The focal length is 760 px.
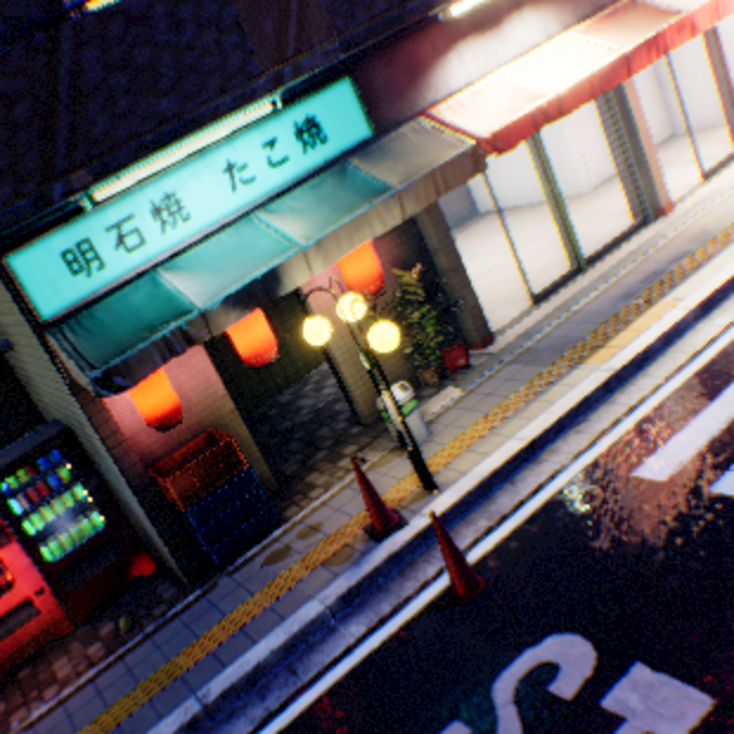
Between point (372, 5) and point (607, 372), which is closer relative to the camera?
point (372, 5)

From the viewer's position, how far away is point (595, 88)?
9.97m

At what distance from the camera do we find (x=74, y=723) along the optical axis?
6.70 meters

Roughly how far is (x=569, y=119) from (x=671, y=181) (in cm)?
240

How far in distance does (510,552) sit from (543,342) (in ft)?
13.0

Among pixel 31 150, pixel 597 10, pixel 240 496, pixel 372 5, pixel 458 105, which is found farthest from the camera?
pixel 597 10

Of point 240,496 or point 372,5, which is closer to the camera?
point 372,5

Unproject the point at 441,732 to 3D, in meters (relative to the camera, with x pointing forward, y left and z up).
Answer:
(5.38, -0.49, -2.59)

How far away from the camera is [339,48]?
7.57 m

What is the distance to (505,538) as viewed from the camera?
23.4 ft

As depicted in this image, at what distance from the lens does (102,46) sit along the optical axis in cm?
627

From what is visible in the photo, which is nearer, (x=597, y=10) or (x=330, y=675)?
(x=330, y=675)

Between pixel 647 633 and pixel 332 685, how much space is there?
2444mm

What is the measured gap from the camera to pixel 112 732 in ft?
20.9

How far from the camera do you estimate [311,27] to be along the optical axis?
7358mm

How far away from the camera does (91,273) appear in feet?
23.8

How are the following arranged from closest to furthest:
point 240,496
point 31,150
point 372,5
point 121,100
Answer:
1. point 31,150
2. point 121,100
3. point 372,5
4. point 240,496

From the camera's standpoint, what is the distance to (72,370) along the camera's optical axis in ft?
23.0

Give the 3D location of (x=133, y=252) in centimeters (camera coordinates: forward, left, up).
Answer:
(750, 241, 117)

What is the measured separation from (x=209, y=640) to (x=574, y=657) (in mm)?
3373

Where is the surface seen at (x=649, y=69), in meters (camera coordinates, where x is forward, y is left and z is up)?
(16.53, -5.52, 5.95)

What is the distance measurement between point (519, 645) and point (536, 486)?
2.10m

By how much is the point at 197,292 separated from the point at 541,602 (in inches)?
166
